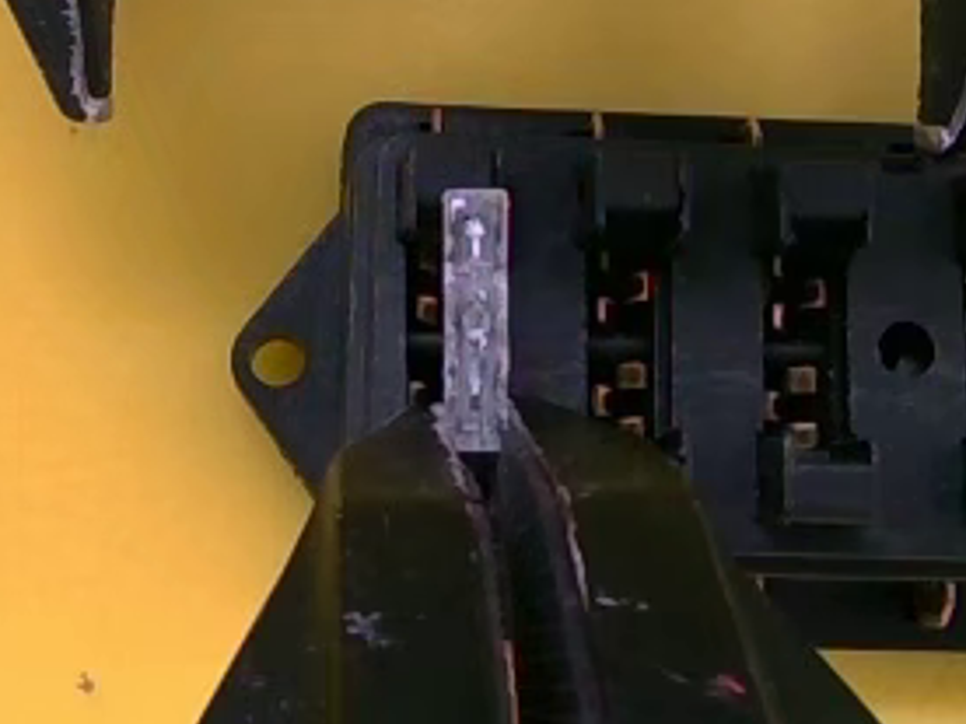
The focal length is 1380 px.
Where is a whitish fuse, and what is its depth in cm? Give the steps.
Location: (474, 313)
Opposite edges: (476, 190), (476, 449)
Size in the image = 449 − 190 = 259 px
True size ≈ 2.0 cm
Distance from the camera = focal length × true size / size in the image = 1380 × 2.0 / 259 = 10.7 cm
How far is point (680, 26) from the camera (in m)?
0.133
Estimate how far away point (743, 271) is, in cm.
10.6
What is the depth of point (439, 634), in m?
0.065
